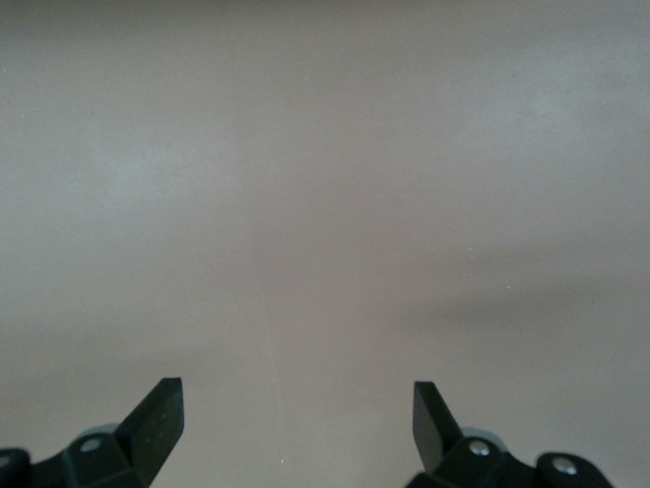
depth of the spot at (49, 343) 57.8 cm.
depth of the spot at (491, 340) 57.2 cm.
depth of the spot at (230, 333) 57.4 cm.
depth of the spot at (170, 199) 55.0 cm.
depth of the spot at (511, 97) 52.9 cm.
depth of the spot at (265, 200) 55.0 cm.
